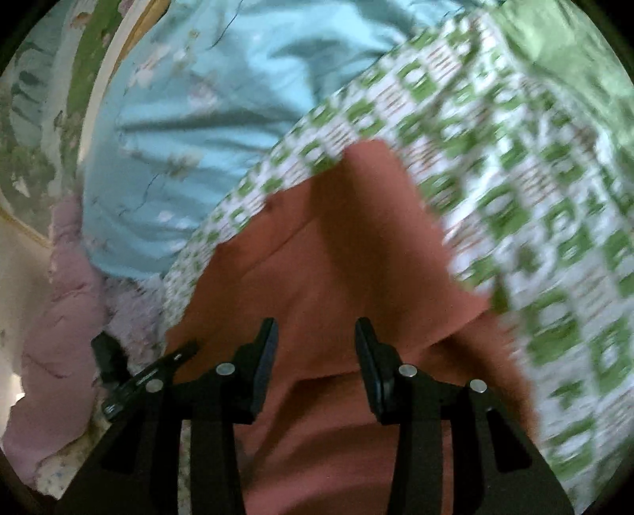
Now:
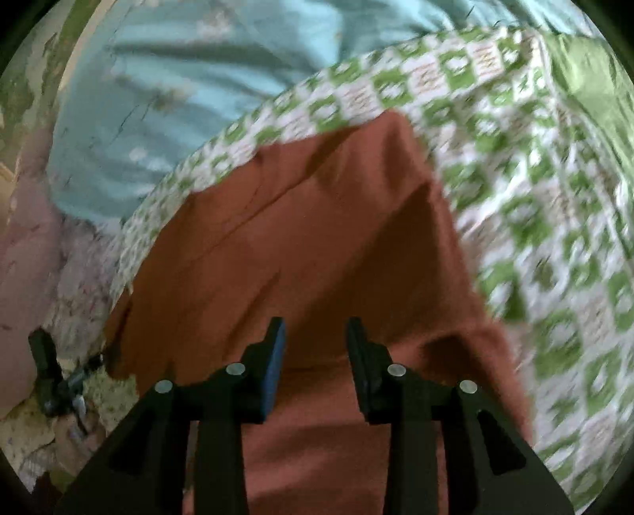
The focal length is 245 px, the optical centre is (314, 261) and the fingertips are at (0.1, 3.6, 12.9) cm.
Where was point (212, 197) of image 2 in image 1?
[237, 246]
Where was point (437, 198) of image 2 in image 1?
[417, 213]
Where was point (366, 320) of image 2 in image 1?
[374, 323]
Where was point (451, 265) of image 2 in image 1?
[437, 271]
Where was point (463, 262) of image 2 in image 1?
[447, 266]
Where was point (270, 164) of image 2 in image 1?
[279, 210]
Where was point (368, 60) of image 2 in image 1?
[338, 97]
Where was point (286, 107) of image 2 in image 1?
[281, 157]
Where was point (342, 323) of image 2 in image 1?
[351, 328]
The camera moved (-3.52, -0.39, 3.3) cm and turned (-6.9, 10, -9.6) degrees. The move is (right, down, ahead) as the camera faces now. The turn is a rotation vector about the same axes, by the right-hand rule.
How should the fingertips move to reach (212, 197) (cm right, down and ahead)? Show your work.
Same point in image 1: (237, 246)
Lens distortion: too large to triangulate
Estimated depth ≈ 29.7 cm
Right of the camera ≈ -13.5 cm
Down from the camera ≈ -8.4 cm
From the fingertips = (right, down, depth) - fingertips = (-13.5, -8.4, 29.7) - (0.1, 3.6, 12.9) = (-13.6, -12.0, 16.8) cm
Would the fingertips close on that exact spot? no
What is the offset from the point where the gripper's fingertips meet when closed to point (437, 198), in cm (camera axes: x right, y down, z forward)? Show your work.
Same point in image 1: (417, 213)
Lens distortion: too large to triangulate
Estimated depth ≈ 15.9 cm
Right of the camera ≈ 9.0 cm
Down from the camera ≈ -4.6 cm
From the fingertips = (right, down, depth) - fingertips = (9.0, -4.6, 15.9) - (0.1, 3.6, 12.9) = (8.9, -8.2, 3.0) cm
Would the fingertips close on that exact spot? no
